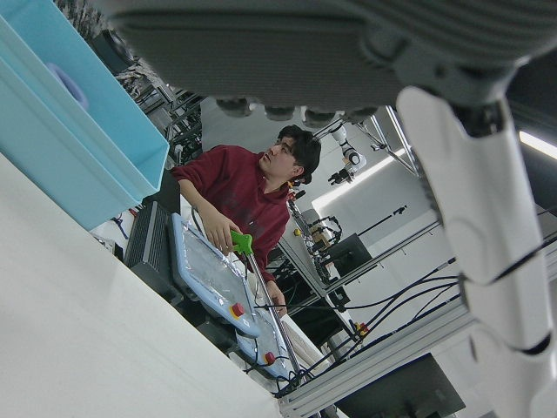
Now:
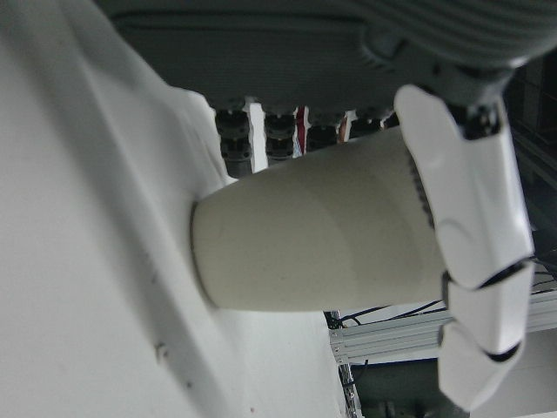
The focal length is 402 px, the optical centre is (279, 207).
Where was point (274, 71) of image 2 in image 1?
on the gripper
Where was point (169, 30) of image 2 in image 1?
on the gripper
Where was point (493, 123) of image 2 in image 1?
on the gripper
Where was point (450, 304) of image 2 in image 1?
on the gripper
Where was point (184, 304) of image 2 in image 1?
out of view
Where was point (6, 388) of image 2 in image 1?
out of view
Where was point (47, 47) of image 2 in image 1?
out of view
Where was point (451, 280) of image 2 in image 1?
on the gripper
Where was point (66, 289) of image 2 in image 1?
out of view
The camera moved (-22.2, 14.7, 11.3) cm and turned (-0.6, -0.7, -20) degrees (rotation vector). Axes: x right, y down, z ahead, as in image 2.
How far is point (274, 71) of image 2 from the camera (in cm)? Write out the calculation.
Match in image 1: it moves with the camera, so can't triangulate
Estimated depth: about 8.9 cm
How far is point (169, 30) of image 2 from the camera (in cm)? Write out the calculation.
Match in image 1: it moves with the camera, so can't triangulate
Estimated depth: about 8.0 cm
